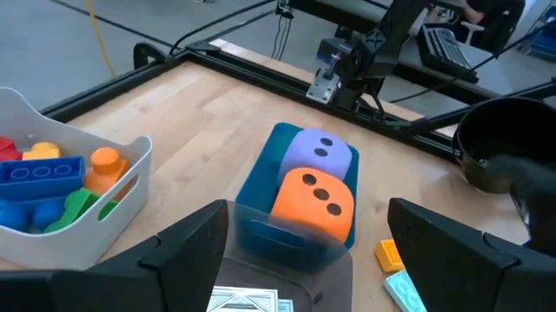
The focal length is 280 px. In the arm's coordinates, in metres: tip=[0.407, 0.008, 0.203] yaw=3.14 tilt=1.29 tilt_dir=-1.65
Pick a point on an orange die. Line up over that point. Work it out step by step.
Orange die: pixel (314, 204)
Where the gripper would land: below the picture
Offset right in the picture ≈ 0.055 m
Offset up in the picture ≈ 0.123 m
Picture right, in the arm's axes = (cos(yaw), sin(yaw)) = (cos(3.14), sin(3.14)) = (-1.000, 0.002)
Picture up, in the arm's axes = (-sin(yaw), cos(yaw)) = (-0.002, -1.000)
Move = offset right · picture right + offset up · picture up = 0.055 · (-1.000, 0.002) + 0.123 · (-0.002, -1.000) = (-0.055, -0.123) m
New position = tip + move = (0.407, 0.008) + (-0.055, -0.123) = (0.352, -0.115) m
Length of the move = √((-0.055)² + (-0.123)²) = 0.135 m
Lined up already (within 0.02 m)? 0.135 ≥ 0.02, so no
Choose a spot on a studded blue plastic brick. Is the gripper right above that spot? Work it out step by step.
Studded blue plastic brick: pixel (41, 178)
Where the gripper would land: below the picture
Offset right in the picture ≈ -0.205 m
Offset up in the picture ≈ 0.123 m
Picture right, in the arm's axes = (cos(yaw), sin(yaw)) = (cos(3.14), sin(3.14)) = (-1.000, 0.002)
Picture up, in the arm's axes = (-sin(yaw), cos(yaw)) = (-0.002, -1.000)
Move = offset right · picture right + offset up · picture up = -0.205 · (-1.000, 0.002) + 0.123 · (-0.002, -1.000) = (0.205, -0.123) m
New position = tip + move = (0.407, 0.008) + (0.205, -0.123) = (0.612, -0.115) m
Length of the move = √(0.205² + (-0.123)²) = 0.239 m
Lined up (within 0.02 m)? 0.239 ≥ 0.02, so no
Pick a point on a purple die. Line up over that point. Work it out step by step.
Purple die: pixel (319, 152)
Where the gripper would land: below the picture
Offset right in the picture ≈ 0.068 m
Offset up in the picture ≈ 0.209 m
Picture right, in the arm's axes = (cos(yaw), sin(yaw)) = (cos(3.14), sin(3.14)) = (-1.000, 0.002)
Picture up, in the arm's axes = (-sin(yaw), cos(yaw)) = (-0.002, -1.000)
Move = offset right · picture right + offset up · picture up = 0.068 · (-1.000, 0.002) + 0.209 · (-0.002, -1.000) = (-0.068, -0.209) m
New position = tip + move = (0.407, 0.008) + (-0.068, -0.209) = (0.339, -0.201) m
Length of the move = √((-0.068)² + (-0.209)²) = 0.220 m
Lined up already (within 0.02 m)? 0.220 ≥ 0.02, so no
